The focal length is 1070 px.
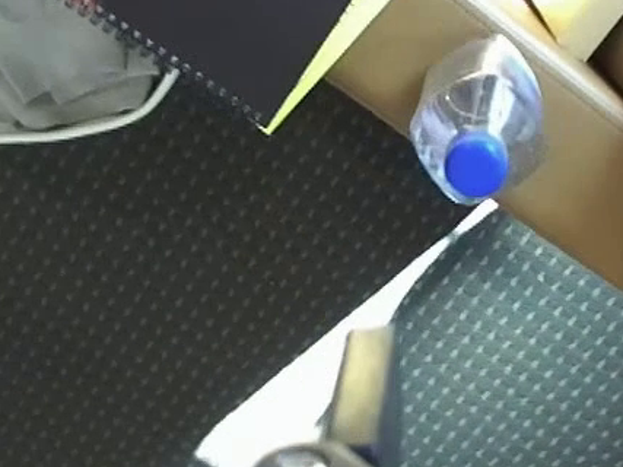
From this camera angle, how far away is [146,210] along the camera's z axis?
1461 mm

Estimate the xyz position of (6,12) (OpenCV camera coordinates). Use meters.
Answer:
(-0.285, -0.211, 1.098)

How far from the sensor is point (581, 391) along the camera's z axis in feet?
4.828

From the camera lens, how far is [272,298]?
58.20 inches

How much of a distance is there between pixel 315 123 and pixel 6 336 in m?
0.536

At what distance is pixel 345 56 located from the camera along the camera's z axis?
0.682 meters

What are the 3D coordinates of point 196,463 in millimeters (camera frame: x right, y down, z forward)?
(-162, 334, 1591)

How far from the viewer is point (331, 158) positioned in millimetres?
1395

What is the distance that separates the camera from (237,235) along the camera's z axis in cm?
145.5

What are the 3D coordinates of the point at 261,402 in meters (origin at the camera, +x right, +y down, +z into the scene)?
(-0.066, 0.238, 1.536)

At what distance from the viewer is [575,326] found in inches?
56.67

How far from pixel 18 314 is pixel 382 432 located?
147.7cm

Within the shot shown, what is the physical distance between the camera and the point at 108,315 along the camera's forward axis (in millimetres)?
1526

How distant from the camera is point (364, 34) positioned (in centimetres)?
67.5

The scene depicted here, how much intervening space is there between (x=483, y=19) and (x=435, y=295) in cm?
82.0
